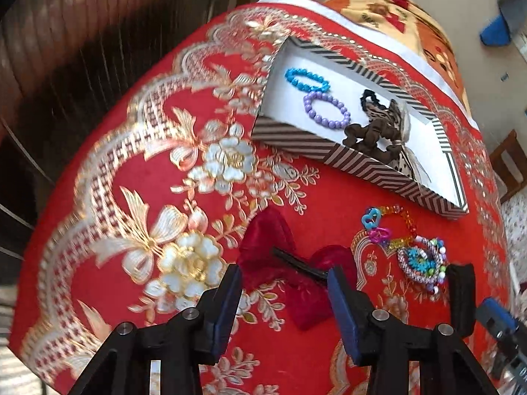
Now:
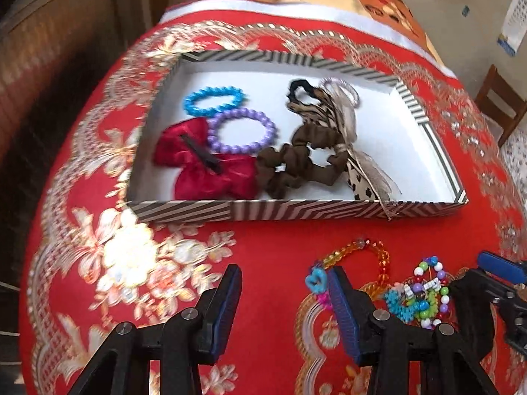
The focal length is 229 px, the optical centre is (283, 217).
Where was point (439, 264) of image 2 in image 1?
[443, 248]
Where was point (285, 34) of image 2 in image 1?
[361, 52]
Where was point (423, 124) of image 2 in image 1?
[446, 152]
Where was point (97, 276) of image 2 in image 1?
[191, 165]
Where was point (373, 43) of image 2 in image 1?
[422, 82]
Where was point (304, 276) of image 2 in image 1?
[361, 215]
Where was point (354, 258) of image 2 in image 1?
[391, 218]
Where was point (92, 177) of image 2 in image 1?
[198, 92]
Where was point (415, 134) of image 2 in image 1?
[439, 158]
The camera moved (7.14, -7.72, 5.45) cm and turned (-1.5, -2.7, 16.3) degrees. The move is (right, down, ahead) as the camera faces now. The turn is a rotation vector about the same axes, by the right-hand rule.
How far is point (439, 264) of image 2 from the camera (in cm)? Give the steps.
In image 1: (443, 248)
Lens distortion: too large to triangulate
Depth ≈ 19.1 cm
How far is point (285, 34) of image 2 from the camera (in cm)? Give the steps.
In image 1: (361, 52)
Lens distortion: too large to triangulate
Depth ≈ 30.0 cm
